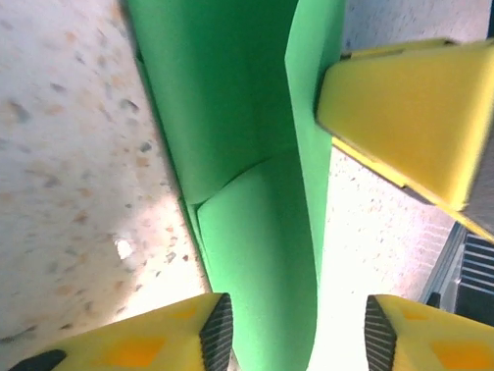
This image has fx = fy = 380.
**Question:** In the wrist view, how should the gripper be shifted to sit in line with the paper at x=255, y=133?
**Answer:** 1.4 centimetres left; 3.0 centimetres up

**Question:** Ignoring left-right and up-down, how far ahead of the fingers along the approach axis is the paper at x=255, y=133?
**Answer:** 4.2 centimetres

